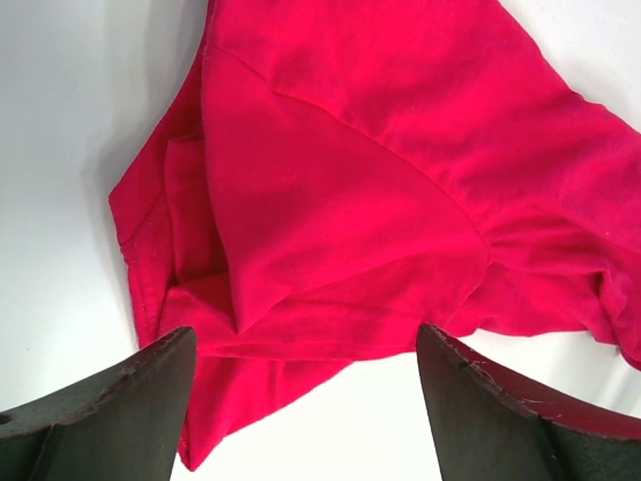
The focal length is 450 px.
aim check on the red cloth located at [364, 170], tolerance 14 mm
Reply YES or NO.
NO
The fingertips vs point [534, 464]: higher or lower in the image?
higher
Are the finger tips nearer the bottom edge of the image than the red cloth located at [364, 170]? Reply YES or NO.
YES
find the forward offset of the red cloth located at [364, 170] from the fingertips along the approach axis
9.9 cm
